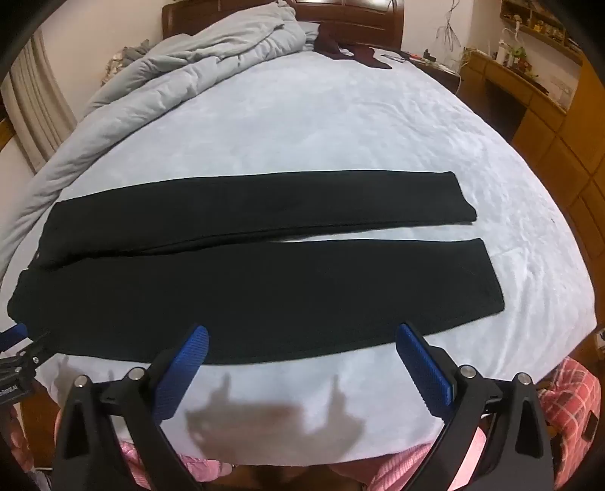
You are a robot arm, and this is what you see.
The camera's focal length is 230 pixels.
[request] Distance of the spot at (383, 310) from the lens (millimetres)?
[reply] roughly 239 mm
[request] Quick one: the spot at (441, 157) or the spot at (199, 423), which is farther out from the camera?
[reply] the spot at (441, 157)
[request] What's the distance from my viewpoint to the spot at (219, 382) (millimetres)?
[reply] roughly 210 mm
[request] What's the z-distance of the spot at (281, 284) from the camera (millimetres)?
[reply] roughly 254 mm
